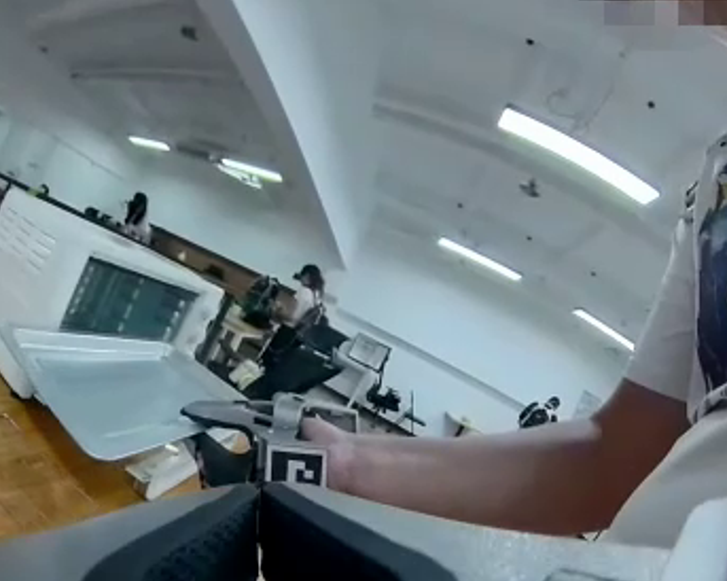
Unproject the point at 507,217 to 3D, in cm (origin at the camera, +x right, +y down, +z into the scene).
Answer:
(199.7, -100.0, 449.4)

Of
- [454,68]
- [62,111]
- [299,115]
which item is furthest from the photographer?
[62,111]

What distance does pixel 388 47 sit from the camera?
266.6 cm

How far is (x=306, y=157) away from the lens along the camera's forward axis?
2.518 meters

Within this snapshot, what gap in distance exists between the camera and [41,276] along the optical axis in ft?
0.919

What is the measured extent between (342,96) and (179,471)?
120.69 inches

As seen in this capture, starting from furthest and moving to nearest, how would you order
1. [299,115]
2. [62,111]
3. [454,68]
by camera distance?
[62,111]
[454,68]
[299,115]

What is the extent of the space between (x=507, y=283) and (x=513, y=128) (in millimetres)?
4008

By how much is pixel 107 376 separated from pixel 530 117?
2.663 metres

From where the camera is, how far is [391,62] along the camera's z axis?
2833 millimetres

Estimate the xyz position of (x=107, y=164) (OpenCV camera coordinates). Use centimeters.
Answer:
(-441.1, -247.1, 437.3)

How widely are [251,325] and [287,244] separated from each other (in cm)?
279.4

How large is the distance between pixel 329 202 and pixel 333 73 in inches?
54.55

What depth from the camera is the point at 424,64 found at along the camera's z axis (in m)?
2.738

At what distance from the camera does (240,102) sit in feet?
12.280

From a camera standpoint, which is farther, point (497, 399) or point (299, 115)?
point (497, 399)

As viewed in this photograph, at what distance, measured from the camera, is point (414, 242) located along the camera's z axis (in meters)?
5.898

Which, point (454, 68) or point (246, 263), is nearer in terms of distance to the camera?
point (454, 68)

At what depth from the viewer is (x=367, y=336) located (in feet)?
18.216

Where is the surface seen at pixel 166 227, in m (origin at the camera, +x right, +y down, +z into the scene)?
(-3.528, -1.248, 5.081)

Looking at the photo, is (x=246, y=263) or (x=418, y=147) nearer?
(x=418, y=147)

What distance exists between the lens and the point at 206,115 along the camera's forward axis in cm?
420.8

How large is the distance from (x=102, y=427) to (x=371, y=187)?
505.2cm
